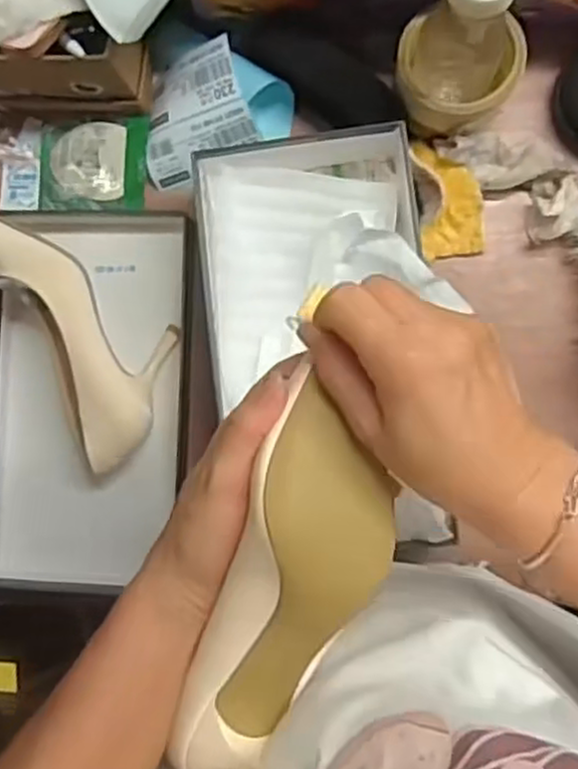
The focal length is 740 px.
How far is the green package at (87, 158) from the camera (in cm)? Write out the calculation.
Edges: (39, 165), (146, 165)
Real span ~ 9.1 cm
Span in pixels = 146 - 39 = 107 px
Distance = focal length * real span / span in pixels = 740 * 9.1 / 107 = 62.9 cm
